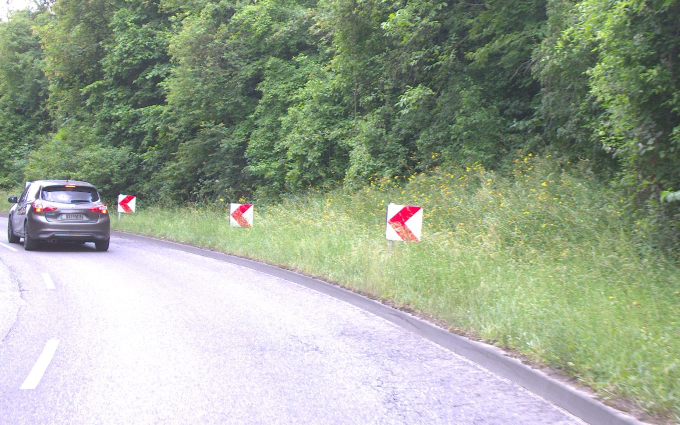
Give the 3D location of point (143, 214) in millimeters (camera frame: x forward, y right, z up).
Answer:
(34912, -5447, -55)

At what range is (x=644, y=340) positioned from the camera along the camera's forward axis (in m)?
9.07

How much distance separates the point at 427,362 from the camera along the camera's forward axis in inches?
447

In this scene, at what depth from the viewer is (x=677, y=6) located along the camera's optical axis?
42.7 feet

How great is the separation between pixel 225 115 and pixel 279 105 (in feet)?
6.25

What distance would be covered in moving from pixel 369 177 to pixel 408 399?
17.4 meters

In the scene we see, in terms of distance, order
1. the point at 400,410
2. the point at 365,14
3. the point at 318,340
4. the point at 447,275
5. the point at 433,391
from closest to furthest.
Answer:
1. the point at 400,410
2. the point at 433,391
3. the point at 318,340
4. the point at 447,275
5. the point at 365,14

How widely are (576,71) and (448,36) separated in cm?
750

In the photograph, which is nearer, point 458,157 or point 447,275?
point 447,275

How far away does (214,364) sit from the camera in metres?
10.9

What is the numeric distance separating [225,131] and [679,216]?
20539 millimetres

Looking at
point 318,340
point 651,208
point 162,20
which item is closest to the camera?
point 318,340

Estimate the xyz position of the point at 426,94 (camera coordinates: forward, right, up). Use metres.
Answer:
(22.93, 1.57, 2.14)

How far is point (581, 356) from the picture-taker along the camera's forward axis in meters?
9.28

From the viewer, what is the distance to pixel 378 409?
29.0 feet

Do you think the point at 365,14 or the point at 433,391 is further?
the point at 365,14

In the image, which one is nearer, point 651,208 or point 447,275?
point 447,275

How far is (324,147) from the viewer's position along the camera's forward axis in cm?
2959

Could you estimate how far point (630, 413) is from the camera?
7.87 metres

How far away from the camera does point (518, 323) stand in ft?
35.9

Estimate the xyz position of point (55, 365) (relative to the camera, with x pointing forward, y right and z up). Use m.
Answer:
(10.75, -2.42, -1.30)

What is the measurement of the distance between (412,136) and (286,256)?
6.02m

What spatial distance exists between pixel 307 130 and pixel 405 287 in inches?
597
